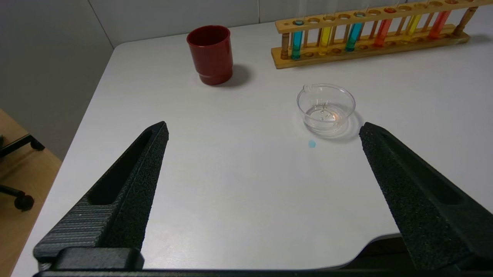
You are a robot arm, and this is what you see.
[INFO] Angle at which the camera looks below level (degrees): 50
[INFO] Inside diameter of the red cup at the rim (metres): 0.07
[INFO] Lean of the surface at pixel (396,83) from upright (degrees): 90
